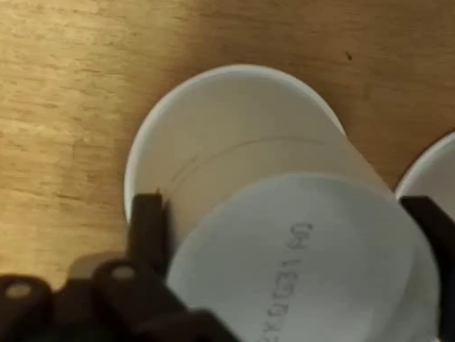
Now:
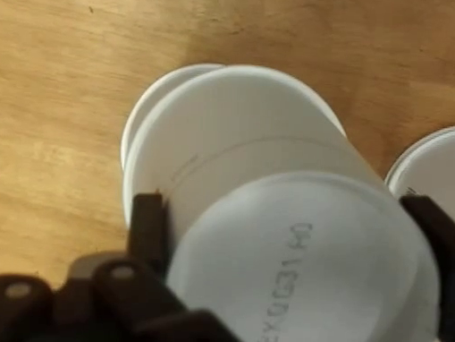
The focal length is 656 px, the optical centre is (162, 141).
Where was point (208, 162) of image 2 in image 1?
moved
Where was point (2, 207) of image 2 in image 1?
hidden
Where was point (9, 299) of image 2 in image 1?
on the gripper
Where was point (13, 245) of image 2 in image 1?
out of view
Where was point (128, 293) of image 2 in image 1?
on the gripper
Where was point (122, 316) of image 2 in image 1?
on the gripper
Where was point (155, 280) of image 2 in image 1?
on the gripper
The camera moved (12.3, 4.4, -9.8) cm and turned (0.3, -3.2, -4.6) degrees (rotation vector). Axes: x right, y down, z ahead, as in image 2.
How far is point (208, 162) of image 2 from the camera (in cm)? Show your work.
In image 1: it moved, so can't triangulate
Estimated depth: about 15.9 cm
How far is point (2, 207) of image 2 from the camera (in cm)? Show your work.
In image 1: hidden, so can't triangulate
Estimated depth: about 36.4 cm
